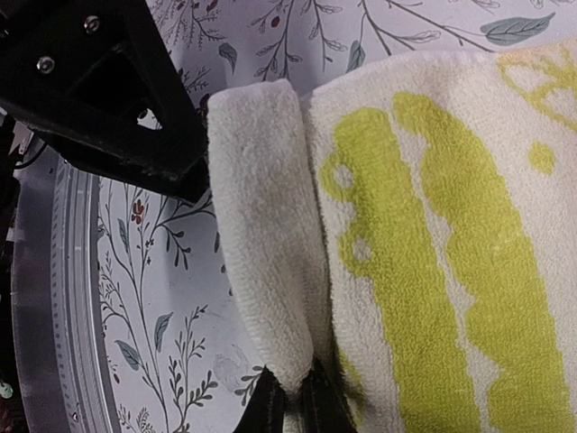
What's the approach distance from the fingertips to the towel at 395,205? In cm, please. 1.5 cm
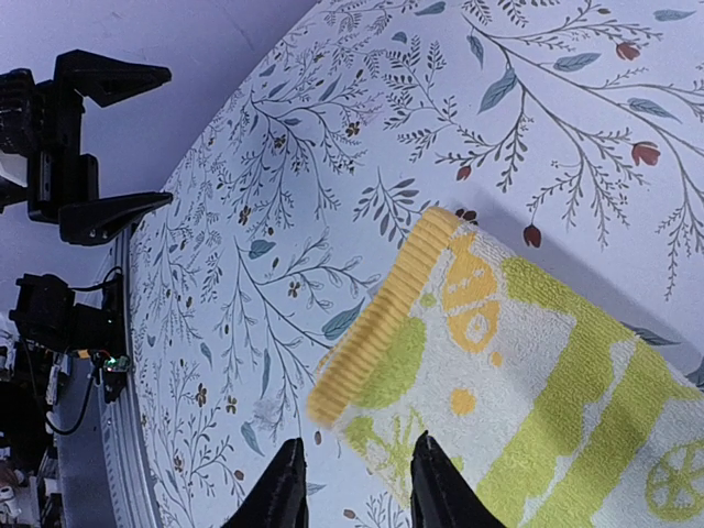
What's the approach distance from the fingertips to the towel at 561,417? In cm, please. 2.3 cm
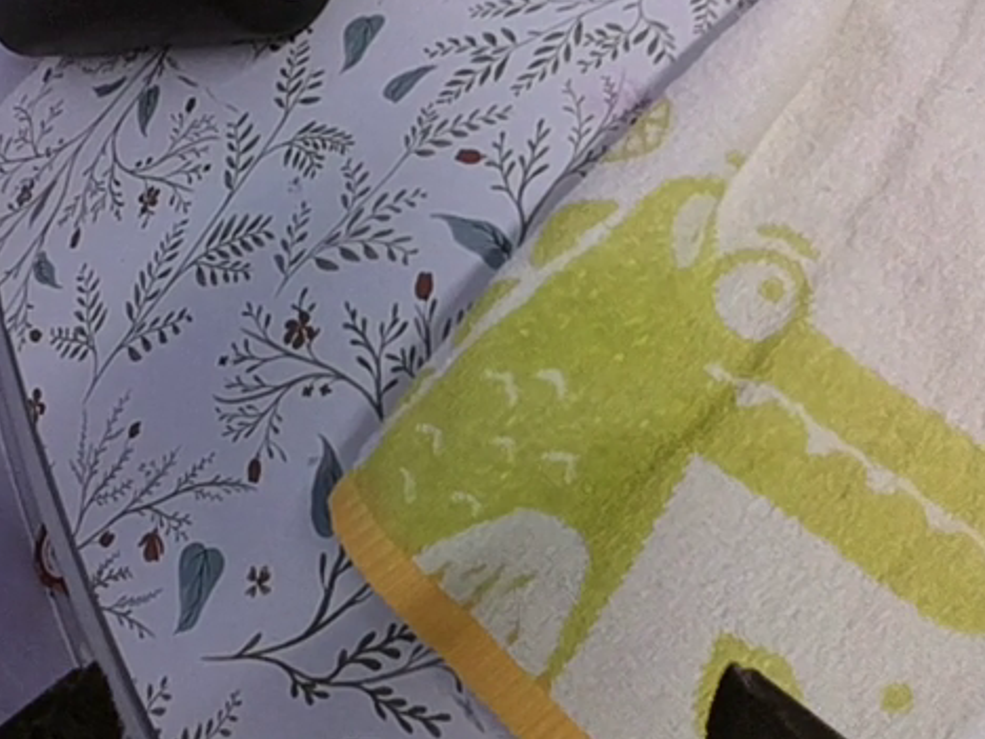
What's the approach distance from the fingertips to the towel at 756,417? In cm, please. 9.5 cm
